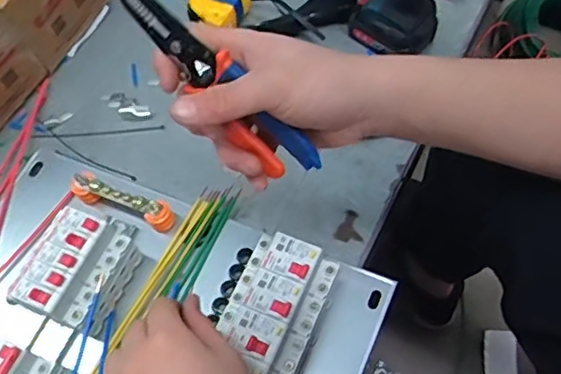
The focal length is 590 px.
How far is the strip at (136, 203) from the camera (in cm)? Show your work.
Opposite edges: (72, 180), (176, 222)
Physical size ≈ 11.2 cm
Apparent size = √((176 − 72)² + (222 − 180)²) = 112 px
Depth = focal length × physical size / apparent size = 590 × 11.2 / 112 = 59.0 cm
